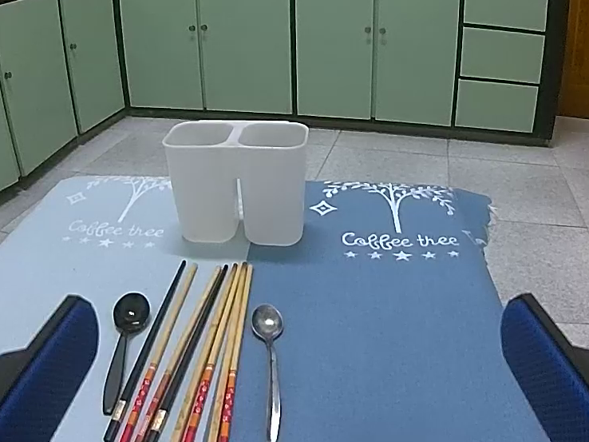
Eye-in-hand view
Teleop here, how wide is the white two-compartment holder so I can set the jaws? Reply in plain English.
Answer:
Around 5.7 inches across.
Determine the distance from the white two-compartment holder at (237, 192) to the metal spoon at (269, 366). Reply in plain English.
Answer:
About 8.3 inches, straight-line.
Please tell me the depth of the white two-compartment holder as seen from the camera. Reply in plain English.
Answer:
Around 21.1 inches.
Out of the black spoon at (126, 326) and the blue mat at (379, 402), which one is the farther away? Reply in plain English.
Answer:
The black spoon, it's more distant.
